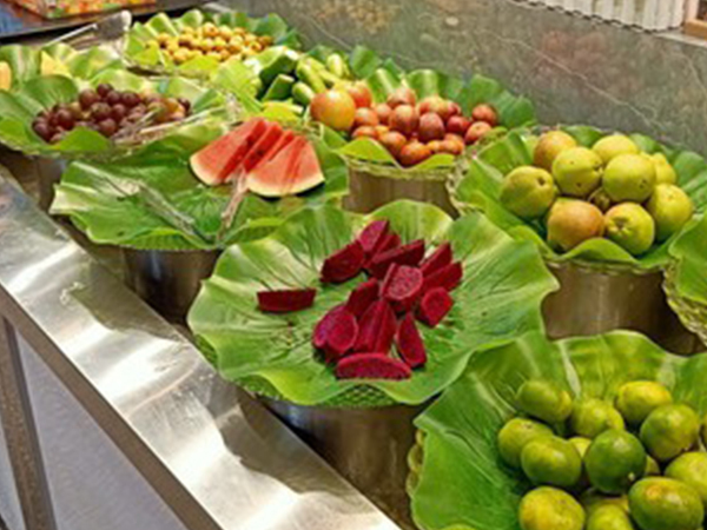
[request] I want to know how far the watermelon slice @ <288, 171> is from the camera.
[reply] About 192.6cm.
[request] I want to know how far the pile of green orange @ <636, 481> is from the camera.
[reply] About 139.4cm.
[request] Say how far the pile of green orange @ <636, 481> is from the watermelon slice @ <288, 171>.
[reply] About 71.7cm.
